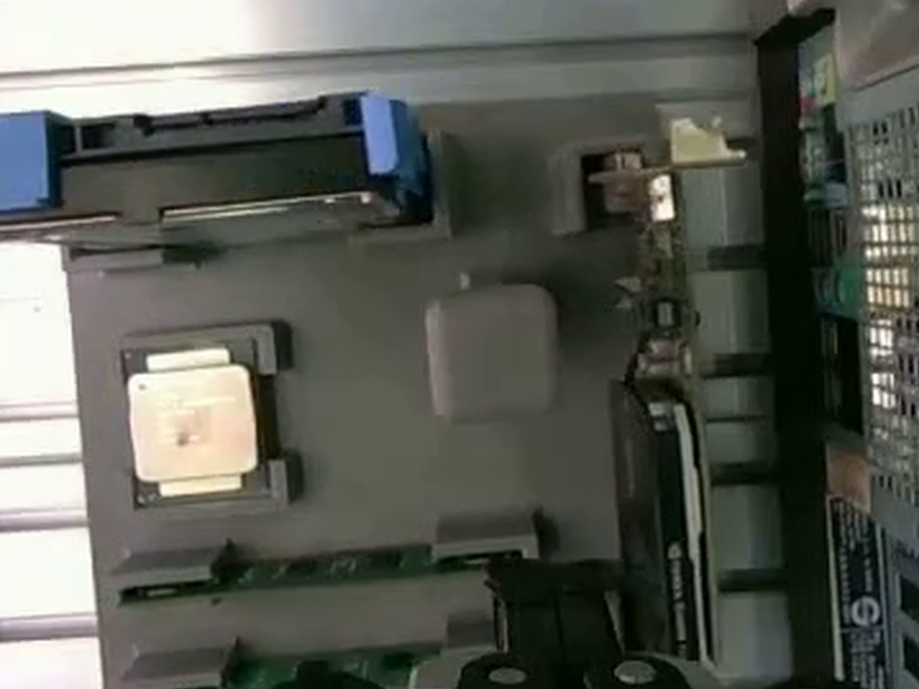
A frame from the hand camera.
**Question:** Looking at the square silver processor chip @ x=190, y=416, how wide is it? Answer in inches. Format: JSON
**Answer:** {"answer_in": 1.7}

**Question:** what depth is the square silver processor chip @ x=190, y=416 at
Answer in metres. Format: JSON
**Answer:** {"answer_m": 0.347}

